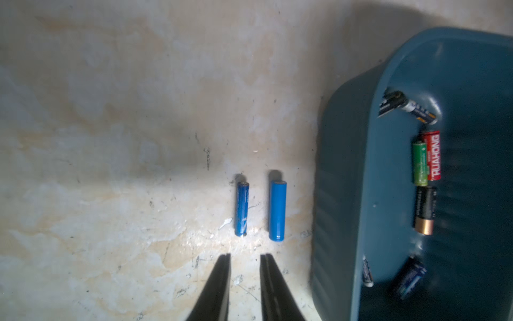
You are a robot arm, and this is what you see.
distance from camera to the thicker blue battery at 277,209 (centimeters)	15.0
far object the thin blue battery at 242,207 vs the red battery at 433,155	red battery
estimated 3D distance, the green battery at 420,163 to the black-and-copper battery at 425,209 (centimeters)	4.6
